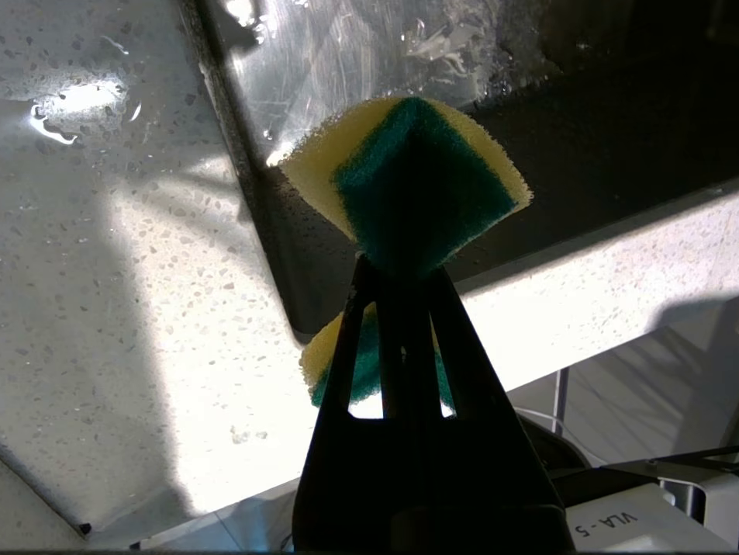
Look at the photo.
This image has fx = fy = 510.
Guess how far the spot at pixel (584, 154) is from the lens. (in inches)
14.8 inches
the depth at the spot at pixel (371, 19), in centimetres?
39.0 centimetres
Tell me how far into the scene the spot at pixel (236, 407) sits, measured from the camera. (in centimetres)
26.9 centimetres
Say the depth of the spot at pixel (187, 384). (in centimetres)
25.0 centimetres
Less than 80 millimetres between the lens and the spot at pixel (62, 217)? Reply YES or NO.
NO
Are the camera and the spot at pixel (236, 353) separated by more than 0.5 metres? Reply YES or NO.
NO
